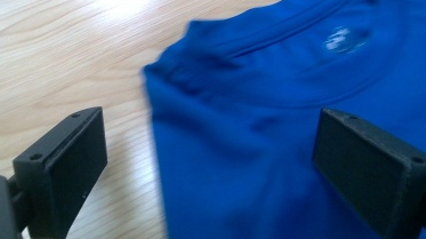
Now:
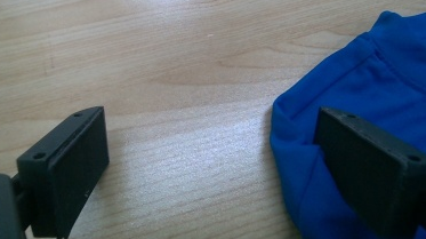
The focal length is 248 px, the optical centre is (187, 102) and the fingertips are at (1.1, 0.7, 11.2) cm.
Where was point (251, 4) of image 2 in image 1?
[78, 32]
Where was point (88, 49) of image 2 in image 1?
out of view
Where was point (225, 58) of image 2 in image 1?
[43, 99]
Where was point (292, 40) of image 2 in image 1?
[116, 65]
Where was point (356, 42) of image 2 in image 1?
[163, 58]
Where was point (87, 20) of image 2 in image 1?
out of view
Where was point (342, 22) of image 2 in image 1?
[168, 35]
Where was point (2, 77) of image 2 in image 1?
out of view
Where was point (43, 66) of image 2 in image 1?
out of view
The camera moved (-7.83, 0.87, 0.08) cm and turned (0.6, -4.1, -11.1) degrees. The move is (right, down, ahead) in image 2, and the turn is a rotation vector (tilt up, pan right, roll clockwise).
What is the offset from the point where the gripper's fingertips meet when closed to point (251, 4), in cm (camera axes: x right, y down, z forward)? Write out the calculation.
Same point in image 1: (78, 32)
Lens distortion: small
With the camera's turn undone = (78, 32) rotated by (-0.6, 4.1, 11.1) degrees = (113, 19)
Disparity in x = 113 - 251 = -138 px
Pixels from centre = 113 - 187 = -74 px
Depth = (focal length * move right - pixels from centre * move ahead) / disparity = (248 * (-7.83) - (-74) * 0.08) / (-138) = (-1941.84 - (-5.92)) / (-138) = -1935.92 / (-138) = 14.0 cm
Right of the camera = (x - centre x) * depth / focal length = (251 - 187) * 14.0 / 248 = 3.6 cm
Down from the camera = (y - centre y) * depth / focal length = (4 - 102) * 14.0 / 248 = -5.5 cm
From the fingertips = (right, down, depth) - fingertips = (3.6, -5.5, 14.0) - (1.1, 0.7, 11.2) = (2.5, -6.2, 2.8) cm
Would closing now pinch that exact spot? no
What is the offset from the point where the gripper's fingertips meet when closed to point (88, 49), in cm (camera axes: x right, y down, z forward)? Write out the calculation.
Same point in image 1: out of view, so can't triangulate
Depth ~ 12.6 cm
Right of the camera = (x - centre x) * depth / focal length = (88 - 187) * 12.6 / 248 = -5.0 cm
Down from the camera = (y - centre y) * depth / focal length = (49 - 102) * 12.6 / 248 = -2.7 cm
From the fingertips = (right, down, depth) - fingertips = (-5.0, -2.7, 12.6) - (1.1, 0.7, 11.2) = (-6.1, -3.4, 1.4) cm
Would closing now pinch that exact spot? no
